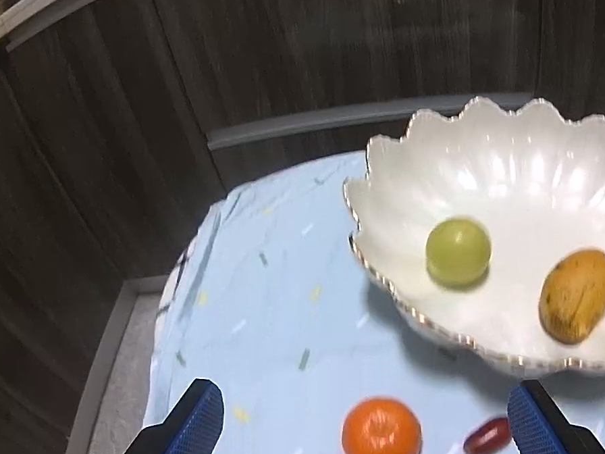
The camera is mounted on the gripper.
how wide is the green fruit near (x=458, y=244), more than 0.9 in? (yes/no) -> yes
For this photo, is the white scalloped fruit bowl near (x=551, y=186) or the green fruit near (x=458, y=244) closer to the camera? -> green fruit
